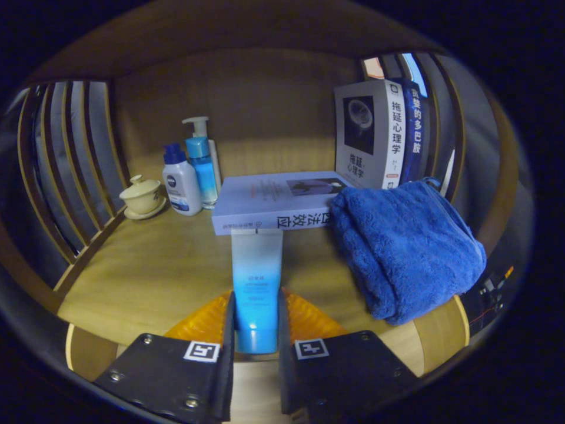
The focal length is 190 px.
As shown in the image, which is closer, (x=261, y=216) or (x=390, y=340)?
(x=390, y=340)

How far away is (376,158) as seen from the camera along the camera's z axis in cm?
25.4

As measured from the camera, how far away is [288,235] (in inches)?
10.11

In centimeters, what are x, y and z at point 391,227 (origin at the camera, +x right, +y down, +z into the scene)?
(10.5, 1.5, 16.3)

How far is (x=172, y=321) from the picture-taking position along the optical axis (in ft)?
0.42

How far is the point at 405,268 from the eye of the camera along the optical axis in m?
0.12

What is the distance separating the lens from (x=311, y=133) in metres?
0.36

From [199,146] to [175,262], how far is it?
197mm

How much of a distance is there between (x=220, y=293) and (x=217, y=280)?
20 millimetres

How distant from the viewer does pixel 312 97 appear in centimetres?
31.5

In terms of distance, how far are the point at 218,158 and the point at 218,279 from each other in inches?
10.58

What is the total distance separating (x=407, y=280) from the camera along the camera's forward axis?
0.12m

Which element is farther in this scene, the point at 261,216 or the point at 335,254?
the point at 261,216

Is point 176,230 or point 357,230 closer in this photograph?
point 357,230

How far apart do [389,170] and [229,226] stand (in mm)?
242

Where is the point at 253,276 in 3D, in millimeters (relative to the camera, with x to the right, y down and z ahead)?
(-19, 52, 129)

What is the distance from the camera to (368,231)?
6.60 inches

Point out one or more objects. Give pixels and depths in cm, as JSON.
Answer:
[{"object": "white bottle", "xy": [180, 183], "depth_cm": 26.4}, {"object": "towel stand upright books", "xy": [375, 133], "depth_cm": 23.7}, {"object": "wooden countertop", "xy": [153, 277], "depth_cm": 17.5}, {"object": "small lidded cup", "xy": [143, 196], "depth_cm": 26.2}, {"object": "flat book", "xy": [276, 203], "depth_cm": 27.1}, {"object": "folded blue towel", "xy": [405, 247], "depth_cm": 14.1}]
